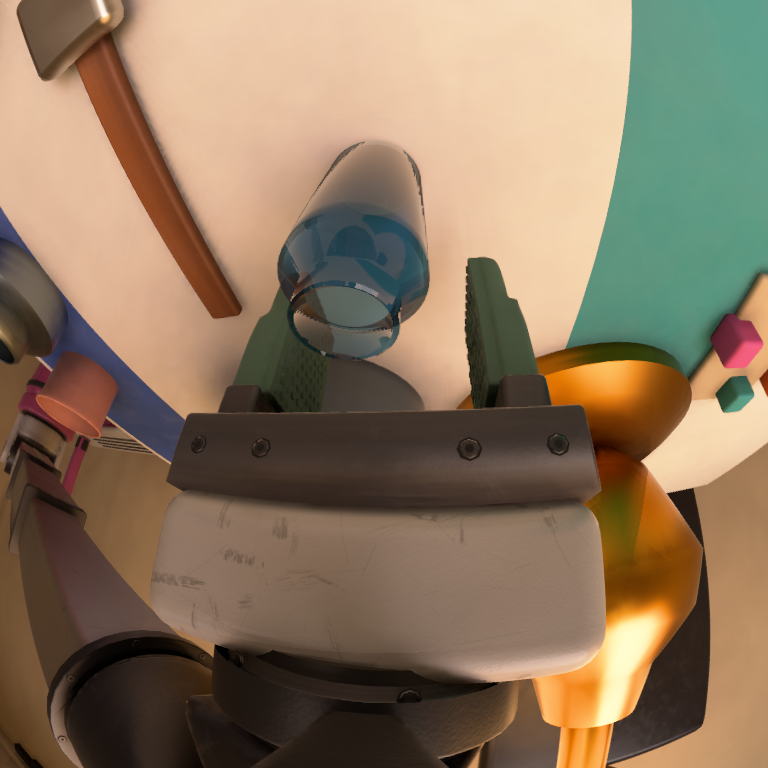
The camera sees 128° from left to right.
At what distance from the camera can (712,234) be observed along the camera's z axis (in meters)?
0.112

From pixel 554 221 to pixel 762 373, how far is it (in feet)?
0.956

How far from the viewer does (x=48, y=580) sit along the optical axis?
0.099 metres

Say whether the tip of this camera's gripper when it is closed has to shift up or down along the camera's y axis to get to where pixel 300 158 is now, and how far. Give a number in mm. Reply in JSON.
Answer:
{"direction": "up", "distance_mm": 63}

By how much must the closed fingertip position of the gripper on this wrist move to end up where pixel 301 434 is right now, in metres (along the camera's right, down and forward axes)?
(-0.021, 0.042, -0.057)

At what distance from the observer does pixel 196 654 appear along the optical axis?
97mm

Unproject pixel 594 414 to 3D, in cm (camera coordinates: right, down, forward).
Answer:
(14.4, 2.1, 20.4)

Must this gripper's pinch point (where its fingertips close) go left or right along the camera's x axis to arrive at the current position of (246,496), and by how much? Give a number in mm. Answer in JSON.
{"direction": "left", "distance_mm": 33}

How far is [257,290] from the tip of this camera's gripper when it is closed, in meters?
0.096

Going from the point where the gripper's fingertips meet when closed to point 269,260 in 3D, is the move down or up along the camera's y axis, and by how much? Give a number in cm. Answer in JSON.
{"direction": "up", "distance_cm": 3.3}

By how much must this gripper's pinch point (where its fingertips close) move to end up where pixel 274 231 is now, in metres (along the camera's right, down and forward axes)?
(-0.057, -0.043, 0.022)

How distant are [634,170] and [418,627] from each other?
0.178m

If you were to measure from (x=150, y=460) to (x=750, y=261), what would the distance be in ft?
5.201

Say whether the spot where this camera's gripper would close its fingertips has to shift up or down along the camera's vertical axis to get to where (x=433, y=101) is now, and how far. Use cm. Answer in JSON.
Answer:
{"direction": "up", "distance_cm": 7.4}

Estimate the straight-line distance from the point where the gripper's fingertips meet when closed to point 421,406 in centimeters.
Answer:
14.4

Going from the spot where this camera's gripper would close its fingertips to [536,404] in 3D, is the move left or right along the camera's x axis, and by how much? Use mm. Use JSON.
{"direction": "right", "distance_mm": 31}

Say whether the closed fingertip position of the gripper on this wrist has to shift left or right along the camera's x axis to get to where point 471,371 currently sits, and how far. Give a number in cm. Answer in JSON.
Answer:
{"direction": "right", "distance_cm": 2.7}

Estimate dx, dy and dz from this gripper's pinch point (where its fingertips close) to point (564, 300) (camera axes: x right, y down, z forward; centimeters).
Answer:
(9.8, -1.6, 4.3)

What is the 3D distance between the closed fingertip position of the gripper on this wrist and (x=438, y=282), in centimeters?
5.5

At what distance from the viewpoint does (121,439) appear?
0.887 metres
